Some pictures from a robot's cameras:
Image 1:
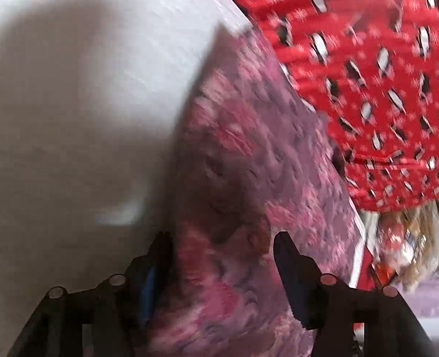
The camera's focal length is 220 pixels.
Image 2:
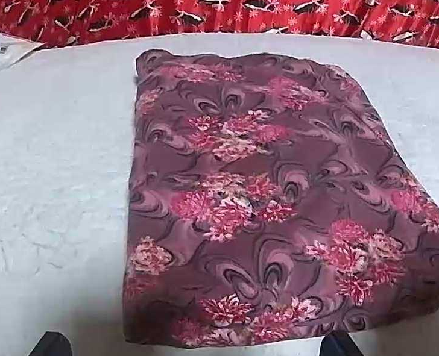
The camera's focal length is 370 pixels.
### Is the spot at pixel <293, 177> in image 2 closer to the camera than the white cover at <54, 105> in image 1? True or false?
false

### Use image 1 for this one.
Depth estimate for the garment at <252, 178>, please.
approx. 5.4 inches

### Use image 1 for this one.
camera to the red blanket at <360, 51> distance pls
approx. 8.7 inches

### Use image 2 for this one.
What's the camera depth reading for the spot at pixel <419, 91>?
approx. 17.3 inches

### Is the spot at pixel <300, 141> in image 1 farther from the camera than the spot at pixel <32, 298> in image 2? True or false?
false

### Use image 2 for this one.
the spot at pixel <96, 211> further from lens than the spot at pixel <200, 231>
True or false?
true

